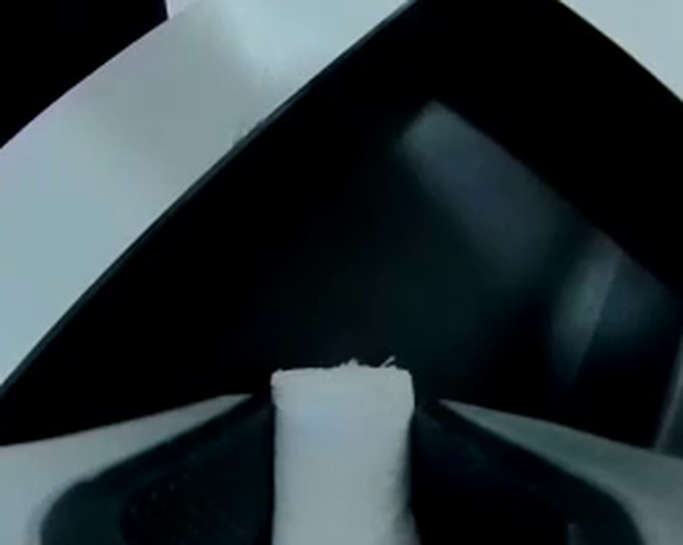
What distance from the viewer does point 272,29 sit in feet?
0.53

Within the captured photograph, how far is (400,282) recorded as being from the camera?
147mm

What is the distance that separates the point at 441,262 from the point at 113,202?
0.13m

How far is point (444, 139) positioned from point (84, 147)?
0.498 ft

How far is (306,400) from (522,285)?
104mm

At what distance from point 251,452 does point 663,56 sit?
0.38 meters

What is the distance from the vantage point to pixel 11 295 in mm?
120

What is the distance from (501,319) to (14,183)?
0.657ft

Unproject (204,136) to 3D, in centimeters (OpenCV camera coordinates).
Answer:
(-5.5, -5.3, 14.6)

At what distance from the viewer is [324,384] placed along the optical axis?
10.5 cm

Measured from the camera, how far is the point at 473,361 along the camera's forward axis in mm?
147

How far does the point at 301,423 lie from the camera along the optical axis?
10.2 centimetres

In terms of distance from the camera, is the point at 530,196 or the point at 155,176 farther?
the point at 530,196

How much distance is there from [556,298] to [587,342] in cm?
2.5

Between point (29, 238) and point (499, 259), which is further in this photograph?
point (499, 259)

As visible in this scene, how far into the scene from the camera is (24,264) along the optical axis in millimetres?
122

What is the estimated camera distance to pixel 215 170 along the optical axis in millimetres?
81

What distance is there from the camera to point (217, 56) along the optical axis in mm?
154

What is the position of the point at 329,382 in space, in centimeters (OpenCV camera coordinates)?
(-0.3, 2.9, 10.5)

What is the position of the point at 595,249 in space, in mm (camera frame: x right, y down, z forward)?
(120, -8, 168)
